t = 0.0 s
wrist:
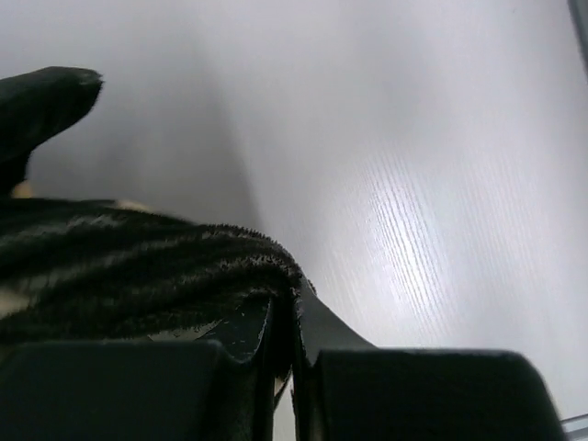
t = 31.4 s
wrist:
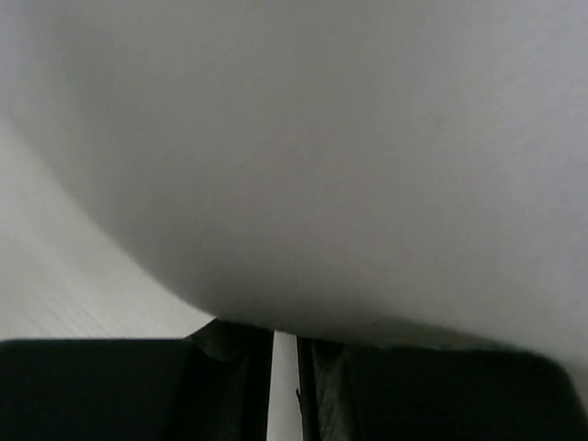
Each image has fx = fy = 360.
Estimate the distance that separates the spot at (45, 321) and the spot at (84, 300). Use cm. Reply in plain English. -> The distance is about 2.5cm.
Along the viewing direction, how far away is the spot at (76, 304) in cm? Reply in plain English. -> It's roughly 21.1cm from the lens.
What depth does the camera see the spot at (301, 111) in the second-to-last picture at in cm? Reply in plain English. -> 34.4cm, roughly.
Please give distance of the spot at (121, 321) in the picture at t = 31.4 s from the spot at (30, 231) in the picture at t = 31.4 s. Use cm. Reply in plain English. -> Around 7.4cm.
